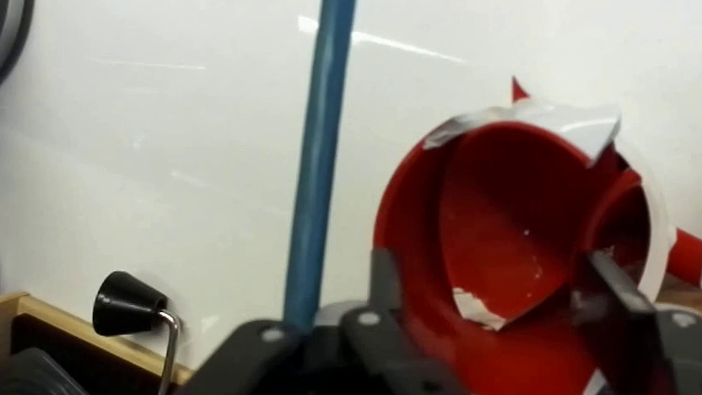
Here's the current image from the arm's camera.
Input: The spot at column 535, row 394 is how far from the camera in meters? Digits only.
Output: 0.182
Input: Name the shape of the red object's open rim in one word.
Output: Round
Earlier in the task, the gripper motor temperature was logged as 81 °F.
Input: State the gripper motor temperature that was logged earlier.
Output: The gripper motor temperature was logged as 81 °F.
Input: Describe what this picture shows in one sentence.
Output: A dark gripper is close to a red, hollow, rounded object with torn-looking pale patches, beside a blue rod against a glossy white surface.
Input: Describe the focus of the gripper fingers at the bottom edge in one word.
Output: Blurry
